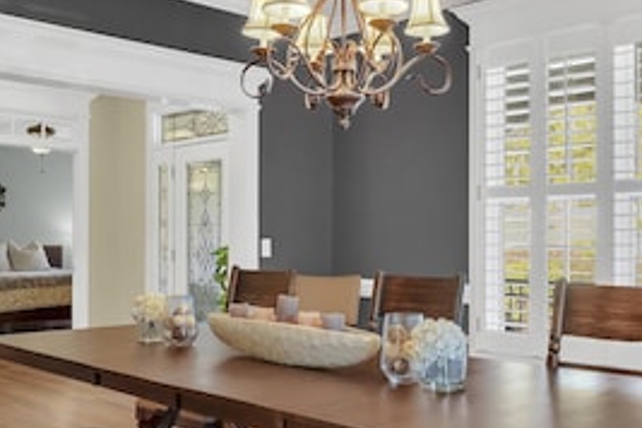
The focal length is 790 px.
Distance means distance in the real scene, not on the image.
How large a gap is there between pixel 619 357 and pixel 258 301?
1.89 meters

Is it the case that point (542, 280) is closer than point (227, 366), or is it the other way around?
point (227, 366)

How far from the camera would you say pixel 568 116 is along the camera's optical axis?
13.7ft

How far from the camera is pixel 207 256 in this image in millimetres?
6963

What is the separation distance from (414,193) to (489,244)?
0.69m

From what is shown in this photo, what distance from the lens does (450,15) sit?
4868 mm

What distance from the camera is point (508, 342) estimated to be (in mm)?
4394

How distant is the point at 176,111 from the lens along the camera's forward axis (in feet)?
23.7

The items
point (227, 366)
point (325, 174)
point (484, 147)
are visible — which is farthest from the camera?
point (325, 174)

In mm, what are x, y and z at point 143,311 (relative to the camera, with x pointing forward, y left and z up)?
(2852, 630, -353)

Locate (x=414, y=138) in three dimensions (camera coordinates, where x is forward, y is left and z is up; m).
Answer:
(5.03, -0.60, 0.47)

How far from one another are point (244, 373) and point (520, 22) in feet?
9.81

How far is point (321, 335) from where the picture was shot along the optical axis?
7.23ft

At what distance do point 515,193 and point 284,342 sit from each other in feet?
8.16

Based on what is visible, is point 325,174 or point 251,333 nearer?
point 251,333

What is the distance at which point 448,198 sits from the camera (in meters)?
4.83

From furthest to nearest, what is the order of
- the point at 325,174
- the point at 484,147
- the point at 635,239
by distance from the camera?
the point at 325,174, the point at 484,147, the point at 635,239

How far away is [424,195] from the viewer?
496cm

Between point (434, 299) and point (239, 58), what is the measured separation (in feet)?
8.47

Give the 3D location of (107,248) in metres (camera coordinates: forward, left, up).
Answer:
(7.91, 2.09, -0.36)

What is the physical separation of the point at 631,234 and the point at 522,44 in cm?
123

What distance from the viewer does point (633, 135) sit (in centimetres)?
391
